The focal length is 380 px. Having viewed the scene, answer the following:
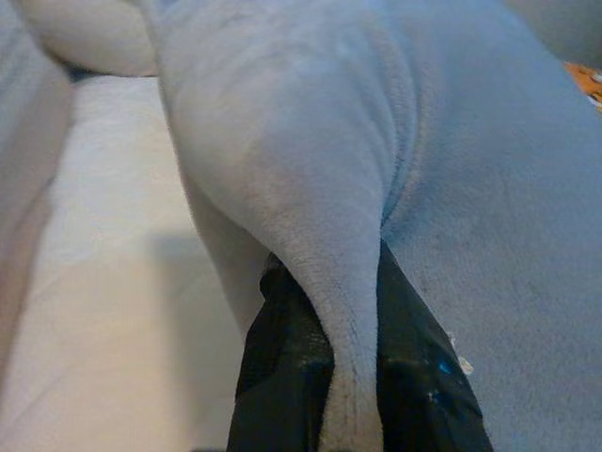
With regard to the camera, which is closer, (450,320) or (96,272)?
(450,320)

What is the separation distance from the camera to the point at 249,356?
0.061 meters

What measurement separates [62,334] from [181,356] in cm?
11.0

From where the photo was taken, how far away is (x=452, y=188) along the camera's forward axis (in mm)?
107

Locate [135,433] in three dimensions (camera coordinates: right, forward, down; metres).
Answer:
(-0.120, 0.277, 0.146)

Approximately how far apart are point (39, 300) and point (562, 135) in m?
0.427

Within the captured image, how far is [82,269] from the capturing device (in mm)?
405

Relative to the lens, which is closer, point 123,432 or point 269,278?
point 269,278

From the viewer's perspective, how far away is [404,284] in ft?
0.217

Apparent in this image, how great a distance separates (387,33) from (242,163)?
0.066 meters

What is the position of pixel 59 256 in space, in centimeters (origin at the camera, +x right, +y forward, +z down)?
(-26.5, 42.0, 3.0)

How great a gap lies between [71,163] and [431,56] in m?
0.614

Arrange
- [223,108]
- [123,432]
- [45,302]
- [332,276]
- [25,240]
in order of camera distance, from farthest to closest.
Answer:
[25,240] → [45,302] → [123,432] → [223,108] → [332,276]

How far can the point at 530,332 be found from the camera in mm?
91

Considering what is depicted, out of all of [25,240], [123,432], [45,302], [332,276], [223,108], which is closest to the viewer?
[332,276]

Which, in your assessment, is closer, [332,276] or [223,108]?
[332,276]

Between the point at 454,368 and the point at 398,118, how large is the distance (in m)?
0.064

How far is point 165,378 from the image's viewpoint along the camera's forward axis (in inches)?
12.29

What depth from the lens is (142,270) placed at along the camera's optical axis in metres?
0.408

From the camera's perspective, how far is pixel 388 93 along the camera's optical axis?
10.0 centimetres

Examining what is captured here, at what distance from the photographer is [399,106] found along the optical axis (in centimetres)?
10.1

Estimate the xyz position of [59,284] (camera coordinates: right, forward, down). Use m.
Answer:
(-0.243, 0.386, 0.056)

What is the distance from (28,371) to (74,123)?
53.4 centimetres
